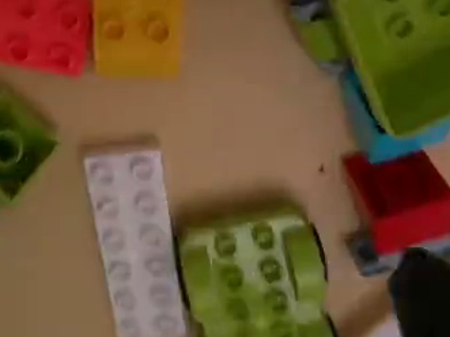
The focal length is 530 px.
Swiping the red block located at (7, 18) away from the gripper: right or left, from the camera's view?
Left.
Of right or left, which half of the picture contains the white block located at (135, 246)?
Left.
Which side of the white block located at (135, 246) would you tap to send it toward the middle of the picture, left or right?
Left.
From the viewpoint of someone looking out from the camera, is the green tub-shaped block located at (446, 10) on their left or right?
Right.
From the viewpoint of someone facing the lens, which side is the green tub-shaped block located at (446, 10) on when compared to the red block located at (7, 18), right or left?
Left.
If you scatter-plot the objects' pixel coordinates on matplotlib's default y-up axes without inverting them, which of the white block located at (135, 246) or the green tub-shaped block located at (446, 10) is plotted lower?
The green tub-shaped block.
